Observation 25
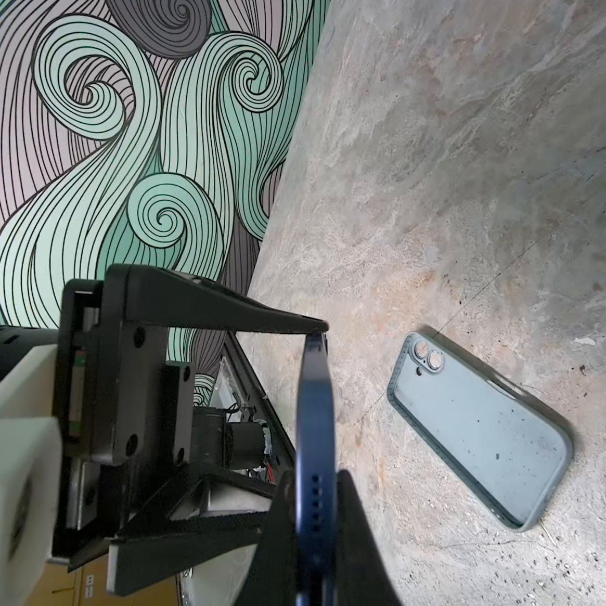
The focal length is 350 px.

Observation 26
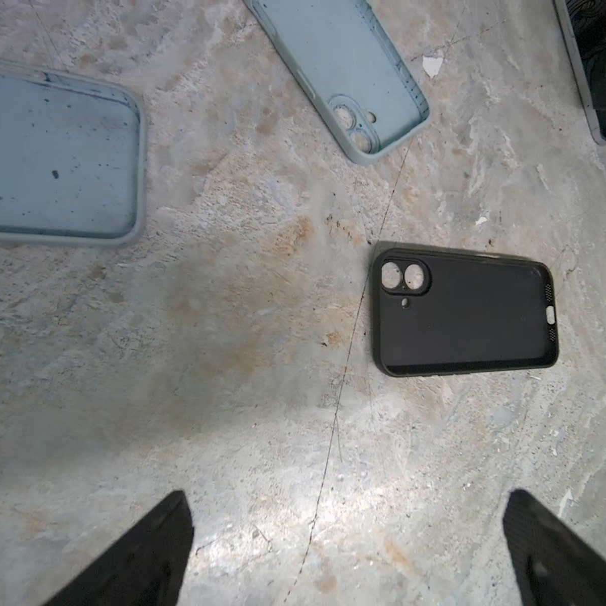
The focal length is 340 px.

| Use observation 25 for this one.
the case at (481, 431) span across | 0.083 m |
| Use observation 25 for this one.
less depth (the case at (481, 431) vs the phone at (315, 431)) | The phone |
